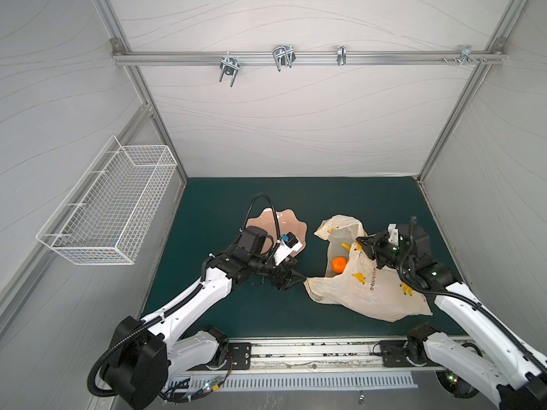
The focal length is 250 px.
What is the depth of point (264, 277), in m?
0.693
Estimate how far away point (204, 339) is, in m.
0.620
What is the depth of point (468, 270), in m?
0.967
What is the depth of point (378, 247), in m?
0.692
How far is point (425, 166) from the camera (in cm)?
121.4
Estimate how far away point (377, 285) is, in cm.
72.4
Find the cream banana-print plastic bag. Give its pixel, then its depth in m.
(355, 280), 0.733 m
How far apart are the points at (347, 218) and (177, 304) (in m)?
0.571
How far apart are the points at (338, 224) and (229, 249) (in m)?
0.377
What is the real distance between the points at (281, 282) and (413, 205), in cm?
76.9
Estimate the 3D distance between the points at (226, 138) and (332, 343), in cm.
88.4
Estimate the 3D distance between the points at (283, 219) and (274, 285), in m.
0.388
